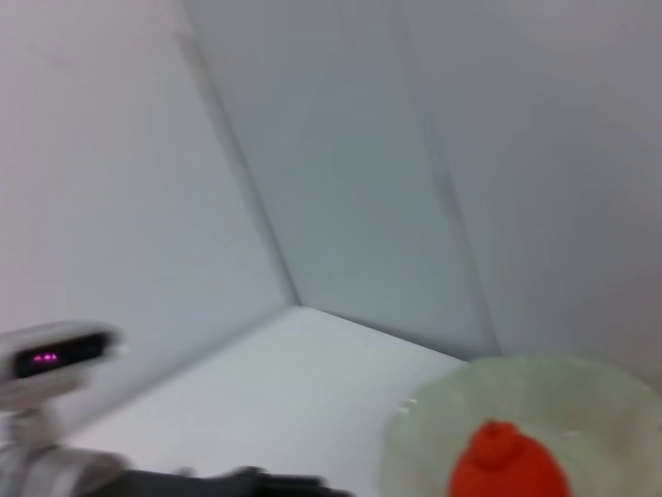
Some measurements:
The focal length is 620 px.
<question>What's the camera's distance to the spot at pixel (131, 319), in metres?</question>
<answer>0.863</answer>
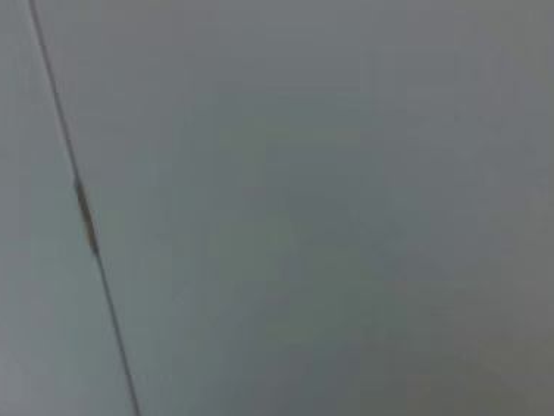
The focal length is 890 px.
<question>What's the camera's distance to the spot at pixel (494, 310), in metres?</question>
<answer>0.372</answer>
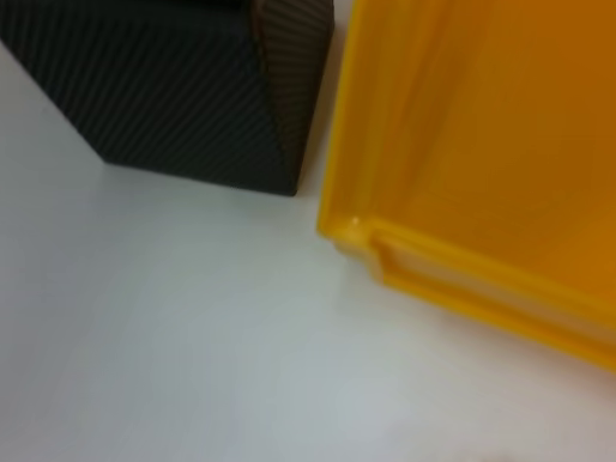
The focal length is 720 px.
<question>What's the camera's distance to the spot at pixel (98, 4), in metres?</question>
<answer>0.162</answer>
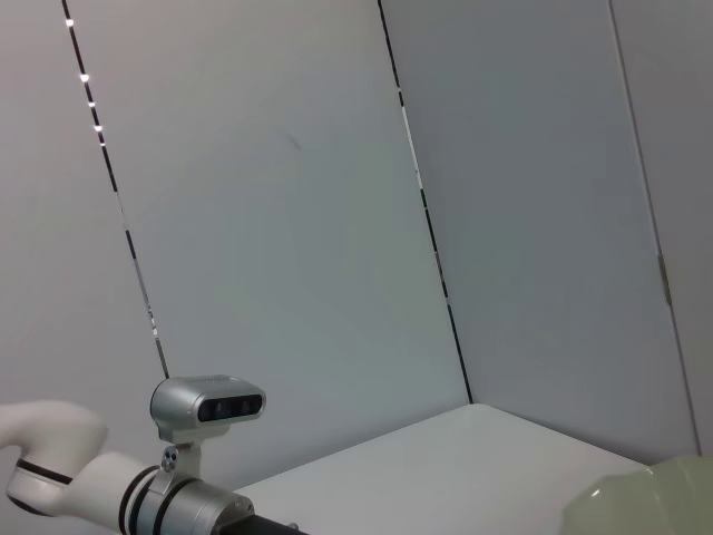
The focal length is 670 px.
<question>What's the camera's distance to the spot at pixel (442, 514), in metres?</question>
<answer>0.676</answer>
